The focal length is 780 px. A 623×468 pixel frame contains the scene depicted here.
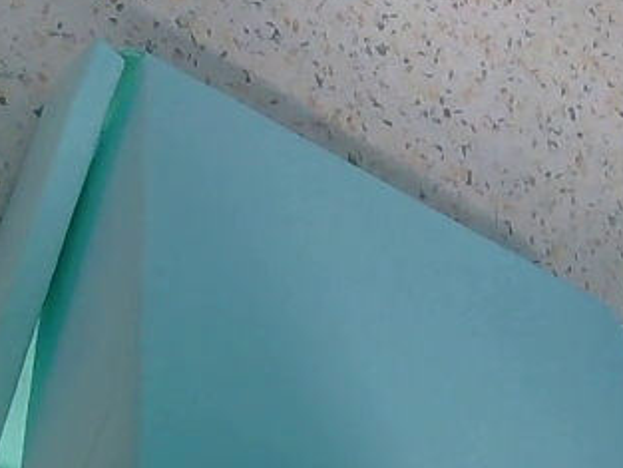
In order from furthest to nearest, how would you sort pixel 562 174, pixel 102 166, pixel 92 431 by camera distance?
pixel 562 174 → pixel 102 166 → pixel 92 431

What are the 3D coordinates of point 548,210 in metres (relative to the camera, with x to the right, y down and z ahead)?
(0.076, -0.008, 0.266)

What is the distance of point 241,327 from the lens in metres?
0.11

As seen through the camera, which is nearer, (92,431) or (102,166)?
(92,431)

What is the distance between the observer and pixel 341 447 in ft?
0.36

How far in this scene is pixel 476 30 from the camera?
25.3 cm

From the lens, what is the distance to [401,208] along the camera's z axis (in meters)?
0.16

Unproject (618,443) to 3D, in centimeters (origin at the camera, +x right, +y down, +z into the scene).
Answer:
(6.2, 4.3, 16.7)

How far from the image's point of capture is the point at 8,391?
0.415ft

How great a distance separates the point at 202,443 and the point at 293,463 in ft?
0.05

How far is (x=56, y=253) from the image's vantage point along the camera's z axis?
130 mm

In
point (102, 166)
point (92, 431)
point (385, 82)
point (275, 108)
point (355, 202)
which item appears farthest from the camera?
point (385, 82)

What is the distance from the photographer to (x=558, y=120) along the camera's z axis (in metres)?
0.27

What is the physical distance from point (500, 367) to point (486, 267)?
28 millimetres

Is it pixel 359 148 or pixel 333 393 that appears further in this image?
pixel 359 148

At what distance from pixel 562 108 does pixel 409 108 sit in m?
0.07

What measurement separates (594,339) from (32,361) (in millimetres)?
129

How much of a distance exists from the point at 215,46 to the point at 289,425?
118 millimetres

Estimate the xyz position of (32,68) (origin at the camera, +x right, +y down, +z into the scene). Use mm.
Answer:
(-62, -37, 166)

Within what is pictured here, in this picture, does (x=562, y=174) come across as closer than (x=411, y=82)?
No

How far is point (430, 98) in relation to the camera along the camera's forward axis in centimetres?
23.9

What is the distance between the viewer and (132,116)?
0.13 metres

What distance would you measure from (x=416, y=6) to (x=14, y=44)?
124mm
